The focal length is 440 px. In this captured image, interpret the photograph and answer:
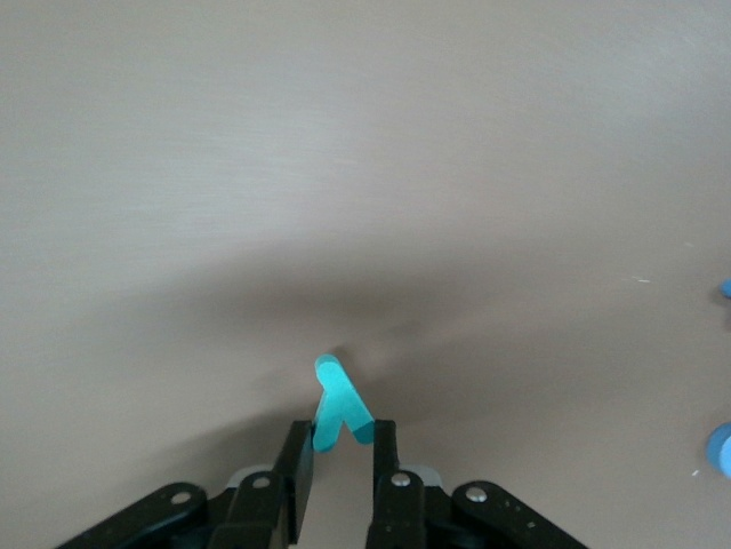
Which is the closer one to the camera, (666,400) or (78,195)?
(78,195)

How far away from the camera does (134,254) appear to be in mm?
164

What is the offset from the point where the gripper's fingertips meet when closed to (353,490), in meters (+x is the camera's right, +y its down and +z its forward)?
(0.004, 0.026, 0.020)

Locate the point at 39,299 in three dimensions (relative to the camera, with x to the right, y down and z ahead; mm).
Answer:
(-120, 7, 160)

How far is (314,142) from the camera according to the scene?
0.557ft

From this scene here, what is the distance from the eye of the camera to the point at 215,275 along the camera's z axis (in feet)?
0.553

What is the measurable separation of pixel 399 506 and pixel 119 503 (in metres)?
0.128

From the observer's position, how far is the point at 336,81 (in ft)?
0.554

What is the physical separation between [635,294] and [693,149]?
69 millimetres

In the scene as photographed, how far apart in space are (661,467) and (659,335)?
6.3 centimetres

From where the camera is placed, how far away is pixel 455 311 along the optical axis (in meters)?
0.185

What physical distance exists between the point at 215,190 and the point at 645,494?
0.235 meters

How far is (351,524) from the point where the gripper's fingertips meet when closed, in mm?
46

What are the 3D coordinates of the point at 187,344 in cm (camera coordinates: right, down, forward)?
(-7.0, 2.5, 16.9)

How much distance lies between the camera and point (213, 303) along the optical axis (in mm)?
170

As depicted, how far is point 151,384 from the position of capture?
0.168m

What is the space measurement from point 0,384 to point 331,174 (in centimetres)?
14.4

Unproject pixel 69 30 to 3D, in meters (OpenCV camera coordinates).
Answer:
(-0.105, -0.087, 0.153)

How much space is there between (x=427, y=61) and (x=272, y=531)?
0.546 ft

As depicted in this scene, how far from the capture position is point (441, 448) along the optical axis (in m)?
0.189

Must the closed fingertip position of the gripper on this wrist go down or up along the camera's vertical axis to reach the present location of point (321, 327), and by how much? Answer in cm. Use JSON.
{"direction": "up", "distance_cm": 4.3}

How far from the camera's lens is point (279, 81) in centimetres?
16.6

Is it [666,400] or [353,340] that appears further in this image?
[666,400]

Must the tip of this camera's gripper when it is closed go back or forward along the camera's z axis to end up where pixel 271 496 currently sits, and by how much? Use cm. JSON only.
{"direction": "back", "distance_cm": 5.3}
